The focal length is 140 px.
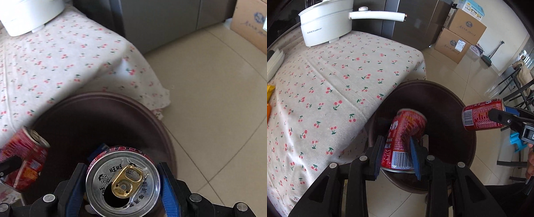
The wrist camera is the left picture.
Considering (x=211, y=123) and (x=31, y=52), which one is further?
(x=211, y=123)

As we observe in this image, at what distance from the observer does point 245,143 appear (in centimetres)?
46.0

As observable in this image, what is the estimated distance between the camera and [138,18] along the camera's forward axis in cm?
48.8

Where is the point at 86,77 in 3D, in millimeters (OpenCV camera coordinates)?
(-79, -55, 260)

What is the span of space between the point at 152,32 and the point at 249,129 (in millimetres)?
531

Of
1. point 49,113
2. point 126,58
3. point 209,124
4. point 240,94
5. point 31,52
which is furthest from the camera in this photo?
point 240,94

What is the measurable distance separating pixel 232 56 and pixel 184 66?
1.020ft

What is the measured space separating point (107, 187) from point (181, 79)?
57.3 cm

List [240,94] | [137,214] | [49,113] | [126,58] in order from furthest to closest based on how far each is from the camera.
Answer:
[240,94] → [126,58] → [49,113] → [137,214]

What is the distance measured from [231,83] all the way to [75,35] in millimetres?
621

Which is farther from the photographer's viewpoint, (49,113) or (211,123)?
(211,123)

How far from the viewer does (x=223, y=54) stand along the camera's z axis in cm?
67.7

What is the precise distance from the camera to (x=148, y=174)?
0.10 m

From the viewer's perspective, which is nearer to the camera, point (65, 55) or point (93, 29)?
point (65, 55)

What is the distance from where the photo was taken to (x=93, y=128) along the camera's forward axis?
343 millimetres

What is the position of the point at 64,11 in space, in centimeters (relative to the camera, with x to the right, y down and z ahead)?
(-22.8, -34.1, 43.4)

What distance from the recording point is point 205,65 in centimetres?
63.7

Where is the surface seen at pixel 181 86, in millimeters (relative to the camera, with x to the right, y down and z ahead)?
(186, -87, 585)

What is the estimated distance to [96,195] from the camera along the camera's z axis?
0.296 ft

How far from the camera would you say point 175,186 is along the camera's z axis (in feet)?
0.27

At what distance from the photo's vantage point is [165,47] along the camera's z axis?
0.70 meters

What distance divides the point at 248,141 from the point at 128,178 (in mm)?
571

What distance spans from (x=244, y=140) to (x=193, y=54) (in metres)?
0.44
